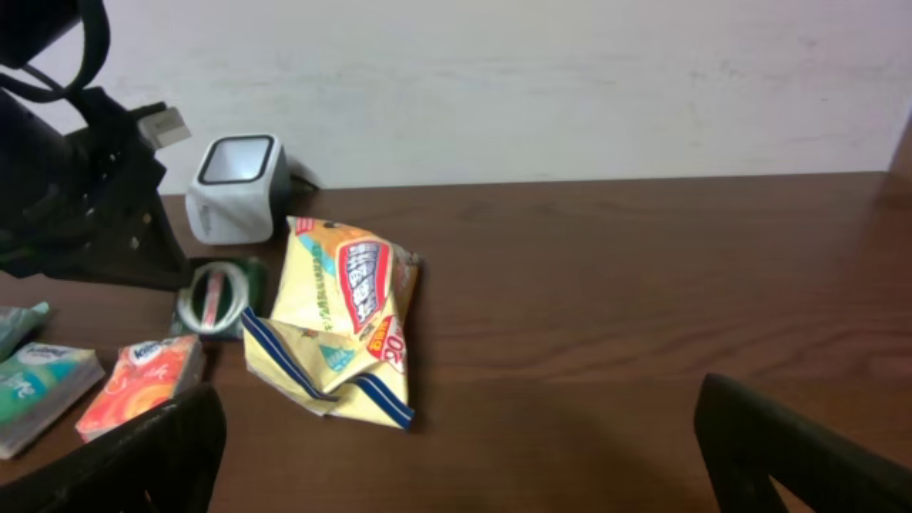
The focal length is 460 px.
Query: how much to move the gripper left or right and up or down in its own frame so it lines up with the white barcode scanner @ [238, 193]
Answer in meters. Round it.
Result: In the tool frame, pointing the fingers straight at the white barcode scanner @ [238, 193] calls for a shift of 0.22m left and 0.07m down.
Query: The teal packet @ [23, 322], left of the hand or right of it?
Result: The teal packet @ [23, 322] lies to the gripper's left.
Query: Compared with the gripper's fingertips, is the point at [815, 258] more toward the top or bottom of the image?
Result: The point at [815, 258] is closer to the top edge than the gripper's fingertips.
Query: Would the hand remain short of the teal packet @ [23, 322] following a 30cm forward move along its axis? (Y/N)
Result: N
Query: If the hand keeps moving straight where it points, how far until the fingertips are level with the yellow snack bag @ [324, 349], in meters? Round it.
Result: Depth-wise, along the approach, the yellow snack bag @ [324, 349] lies in front of the fingers by 0.16m.
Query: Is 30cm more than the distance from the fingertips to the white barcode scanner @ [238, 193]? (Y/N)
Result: N
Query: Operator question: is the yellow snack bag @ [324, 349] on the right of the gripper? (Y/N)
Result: N
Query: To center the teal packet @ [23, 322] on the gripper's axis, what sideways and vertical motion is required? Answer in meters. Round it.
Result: The alignment correction needed for the teal packet @ [23, 322] in the gripper's own frame is 0.35m left and 0.13m down.
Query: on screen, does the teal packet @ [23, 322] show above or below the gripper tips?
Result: The teal packet @ [23, 322] appears above the gripper tips in the image.
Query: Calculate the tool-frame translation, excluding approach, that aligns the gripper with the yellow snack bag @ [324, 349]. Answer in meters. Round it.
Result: To line the gripper up with the yellow snack bag @ [324, 349] in its own frame, it should move 0.08m left and 0.10m down.
